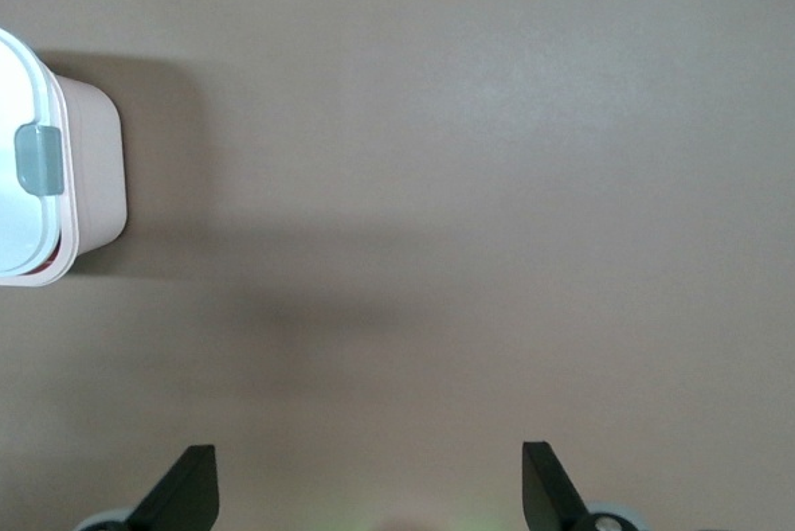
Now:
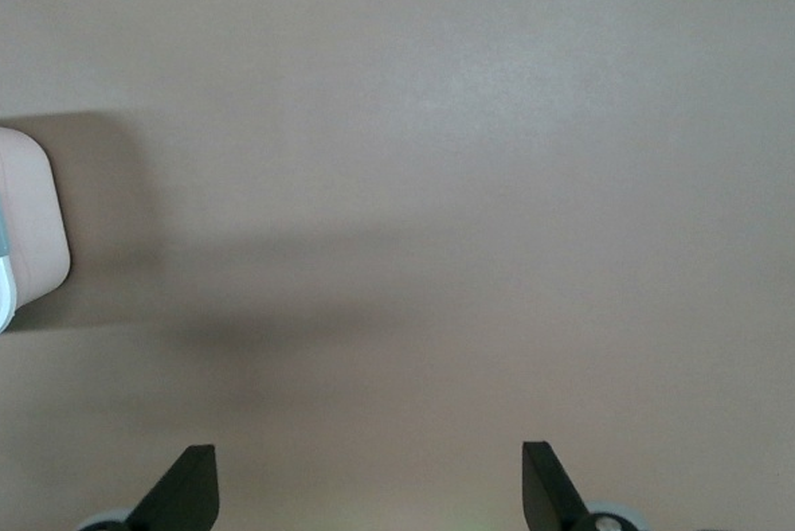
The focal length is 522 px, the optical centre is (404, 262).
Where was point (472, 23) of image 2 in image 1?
[540, 13]
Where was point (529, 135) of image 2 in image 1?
[587, 130]
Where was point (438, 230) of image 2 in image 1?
[484, 218]
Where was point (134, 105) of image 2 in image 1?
[202, 68]
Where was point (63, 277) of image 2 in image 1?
[120, 230]
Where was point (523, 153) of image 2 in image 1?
[578, 149]
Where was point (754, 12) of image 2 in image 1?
out of view
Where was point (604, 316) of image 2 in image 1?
[644, 321]
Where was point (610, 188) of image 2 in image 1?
[663, 192]
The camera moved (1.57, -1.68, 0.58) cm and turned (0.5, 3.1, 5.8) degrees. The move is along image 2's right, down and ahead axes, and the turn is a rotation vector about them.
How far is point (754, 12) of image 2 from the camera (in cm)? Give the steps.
Same point in image 1: out of view, so can't triangulate
Depth by eye ≈ 56.6 cm
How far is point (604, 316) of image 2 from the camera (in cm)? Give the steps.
Same point in image 1: (644, 321)
Lens distortion: small
Corrected for the turn = (644, 321) rotated by (-0.5, -3.1, -5.8) degrees = (616, 302)
Disparity in y = 302 − 316 = -14 px
Pixels from centre = 302 − 262 = 40 px
Depth = (focal length × move down − pixels from centre × move ahead) / disparity = (522 × (-1.68) − 40 × 0.58) / (-14) = (-876.96 − 23.2) / (-14) = -900.16 / (-14) = 64.3 cm
